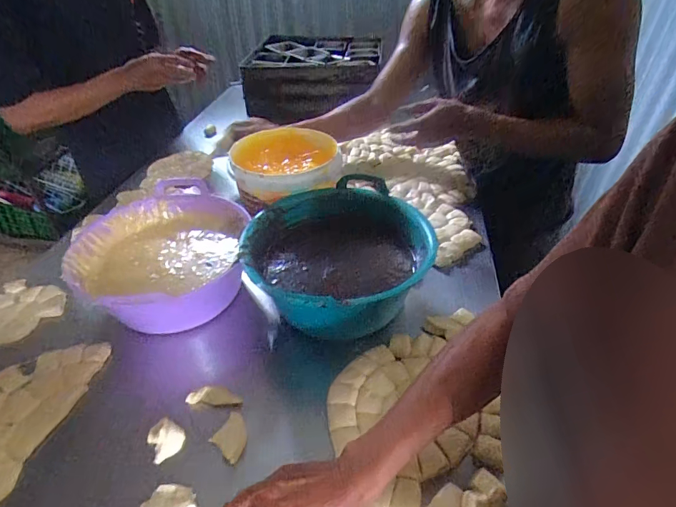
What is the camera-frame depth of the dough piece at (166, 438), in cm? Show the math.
Edge pixels: (153, 462), (185, 432)
Physical span parallel to the image plane ≈ 5.5 cm
Apparent span = √((185 - 153)² + (462 - 432)²) = 44 px
Focal length ≈ 400 px
Distance from the camera = focal length · physical span / apparent span = 400 · 5.5 / 44 = 50.0 cm
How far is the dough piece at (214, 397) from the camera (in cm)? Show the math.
Edge pixels: (186, 397), (243, 400)
Physical span parallel to the image plane ≈ 7.9 cm
Apparent span = √((243 - 186)² + (400 - 397)²) = 57 px
Distance from the camera = focal length · physical span / apparent span = 400 · 7.9 / 57 = 55.4 cm
